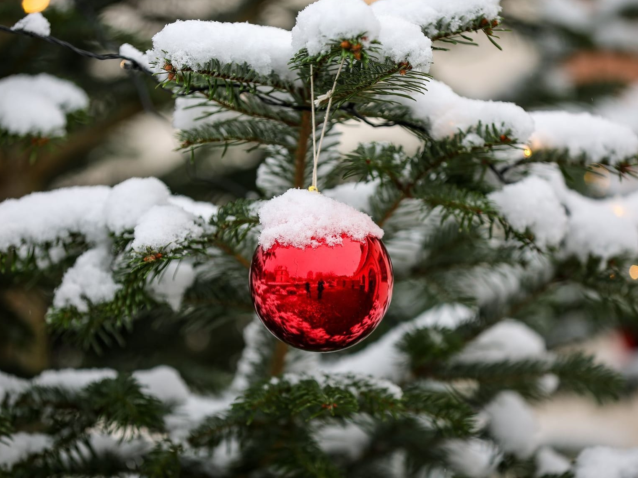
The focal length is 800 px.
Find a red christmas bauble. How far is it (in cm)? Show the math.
Pixel: (322, 292)
Edges: (253, 299), (392, 286)
Size in pixels = sqrt((392 - 253)^2 + (299 - 286)^2) = 140 px
Real size: about 7.8 cm
Depth = focal length * real size / size in pixels = 800 * 7.8 / 140 = 44.6 cm
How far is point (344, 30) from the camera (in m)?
0.392
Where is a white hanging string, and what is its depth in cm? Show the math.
Pixel: (325, 122)
Edges: (309, 189), (343, 58)
Size in pixels = sqrt((343 - 309)^2 + (189 - 58)^2) = 135 px
Real size: about 8.1 cm
Depth = focal length * real size / size in pixels = 800 * 8.1 / 135 = 48.0 cm
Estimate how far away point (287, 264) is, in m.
0.440
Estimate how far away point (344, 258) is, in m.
0.441
